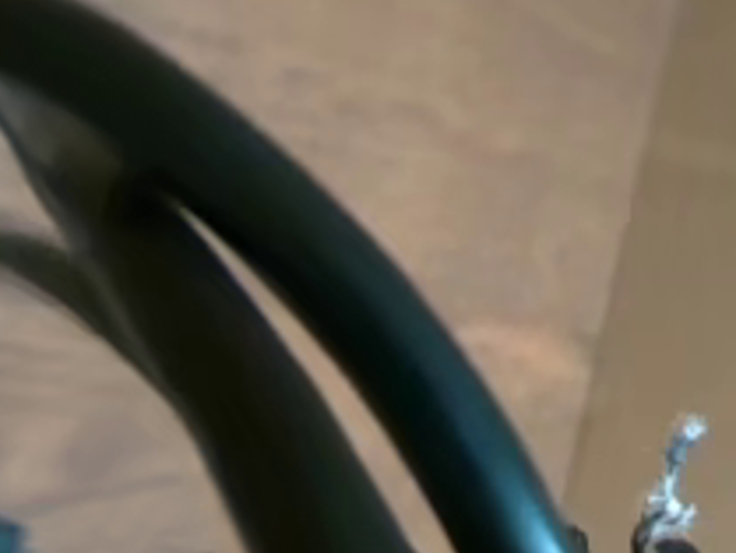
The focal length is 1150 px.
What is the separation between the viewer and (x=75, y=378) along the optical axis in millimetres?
484

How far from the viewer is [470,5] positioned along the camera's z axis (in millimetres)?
654

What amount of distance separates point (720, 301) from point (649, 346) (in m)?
0.07

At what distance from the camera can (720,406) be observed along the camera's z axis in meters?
0.89

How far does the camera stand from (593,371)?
3.091 ft

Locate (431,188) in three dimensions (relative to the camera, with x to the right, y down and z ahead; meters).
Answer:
(0.038, -0.051, 0.668)

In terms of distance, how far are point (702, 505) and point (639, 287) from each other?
18.3 centimetres

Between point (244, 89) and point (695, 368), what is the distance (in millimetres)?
520

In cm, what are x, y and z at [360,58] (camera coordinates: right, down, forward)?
(-0.2, -11.0, 58.4)

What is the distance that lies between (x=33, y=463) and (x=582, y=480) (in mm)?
567

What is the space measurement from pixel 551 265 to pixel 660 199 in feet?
0.52

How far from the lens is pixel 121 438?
1.679ft

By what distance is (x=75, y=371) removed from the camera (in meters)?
0.48

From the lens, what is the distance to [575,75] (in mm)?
792

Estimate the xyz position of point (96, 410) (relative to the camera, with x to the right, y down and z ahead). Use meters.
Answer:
(-0.103, 0.052, 0.497)

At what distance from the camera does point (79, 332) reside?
0.48m

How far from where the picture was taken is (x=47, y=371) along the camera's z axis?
1.546 feet
